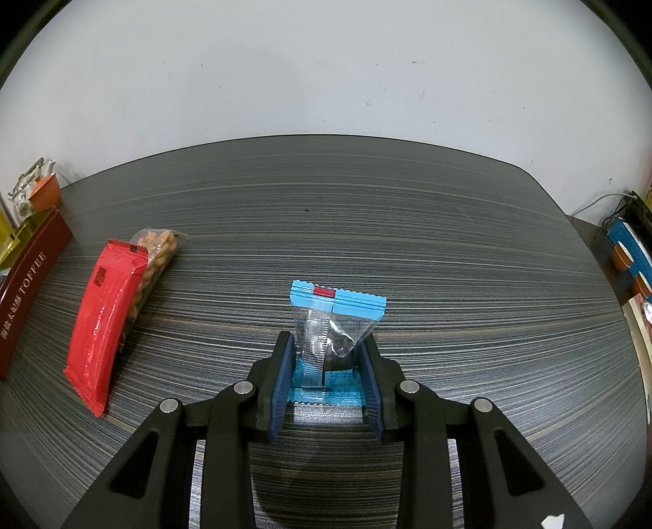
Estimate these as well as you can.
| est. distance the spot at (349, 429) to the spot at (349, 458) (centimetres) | 1.5 |
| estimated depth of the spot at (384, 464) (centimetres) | 8.7 |
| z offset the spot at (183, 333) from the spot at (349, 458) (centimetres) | 4.1 |
